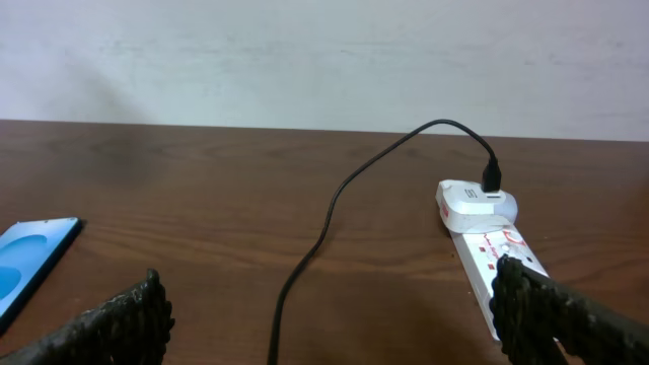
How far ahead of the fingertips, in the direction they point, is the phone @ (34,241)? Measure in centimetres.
About 21.2 centimetres
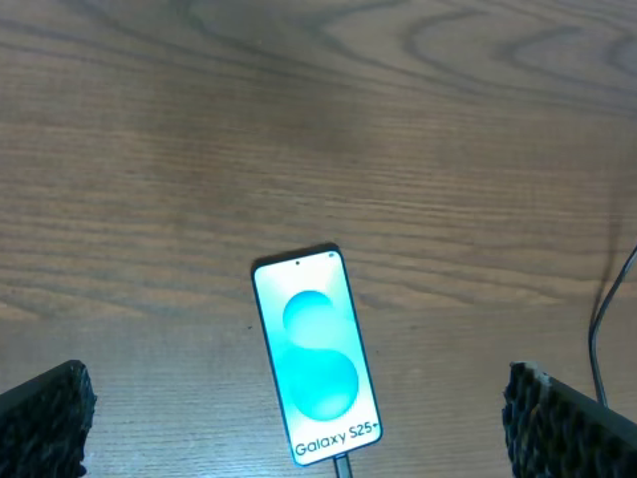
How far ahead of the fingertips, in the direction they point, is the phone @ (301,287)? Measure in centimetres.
About 21.8 centimetres
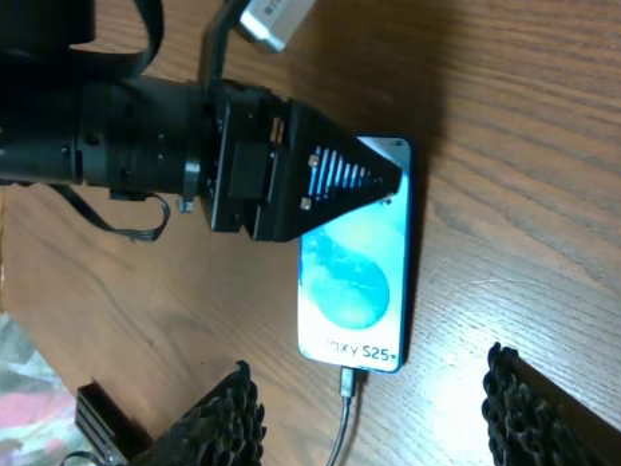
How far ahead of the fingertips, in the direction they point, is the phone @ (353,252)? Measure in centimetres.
About 18.7 centimetres
